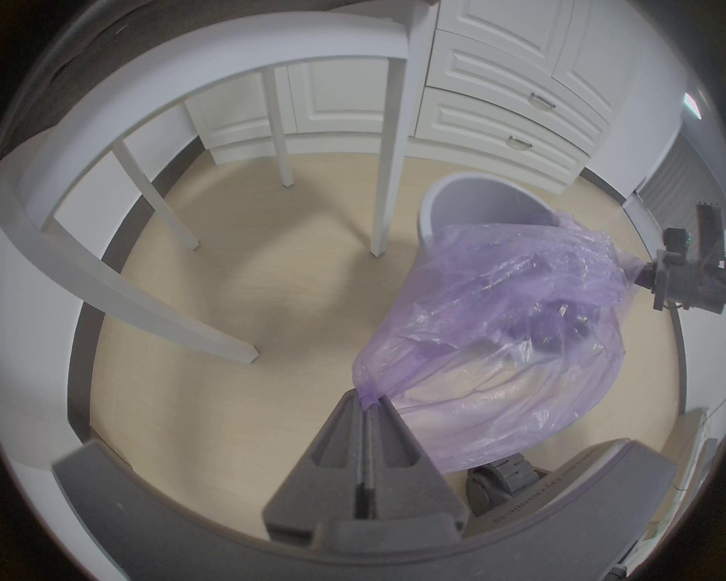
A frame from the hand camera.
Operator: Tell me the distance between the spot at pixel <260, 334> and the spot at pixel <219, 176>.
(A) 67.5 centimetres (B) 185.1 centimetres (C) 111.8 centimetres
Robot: (A) 67.5 centimetres
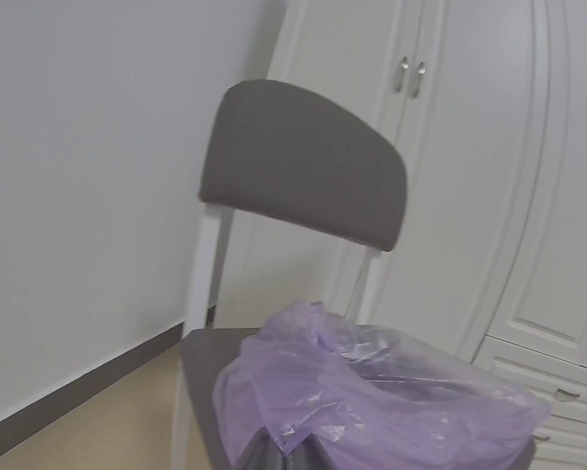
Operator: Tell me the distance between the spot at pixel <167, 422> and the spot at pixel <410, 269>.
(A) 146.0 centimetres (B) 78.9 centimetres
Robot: (B) 78.9 centimetres
